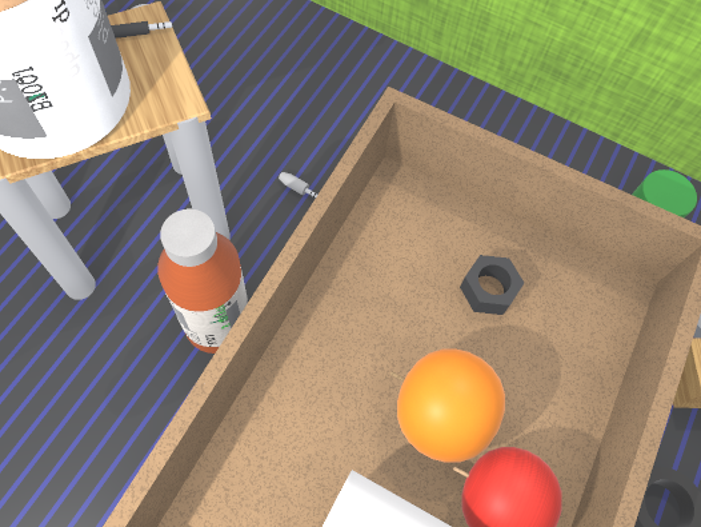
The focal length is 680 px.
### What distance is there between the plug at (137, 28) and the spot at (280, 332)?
The plug at (137, 28) and the spot at (280, 332) sit about 22.9 cm from each other.

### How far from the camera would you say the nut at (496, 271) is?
In camera coordinates, the nut at (496, 271) has a depth of 52.0 cm.

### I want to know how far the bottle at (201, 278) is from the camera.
In this image, the depth of the bottle at (201, 278) is roughly 39.2 cm.

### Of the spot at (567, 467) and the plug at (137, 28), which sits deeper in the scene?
Looking at the spot at (567, 467) and the plug at (137, 28), the one further back is the spot at (567, 467).

